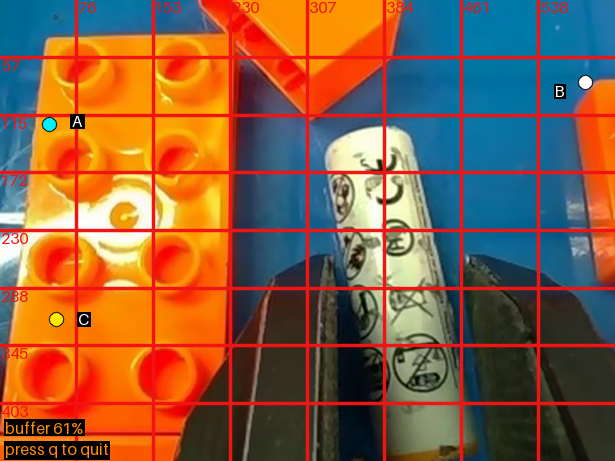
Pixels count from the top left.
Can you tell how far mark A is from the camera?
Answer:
Approx. 101 millimetres.
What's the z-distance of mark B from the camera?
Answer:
Approx. 117 millimetres.
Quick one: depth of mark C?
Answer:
Approx. 91 millimetres.
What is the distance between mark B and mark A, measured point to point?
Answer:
Approx. 90 millimetres.
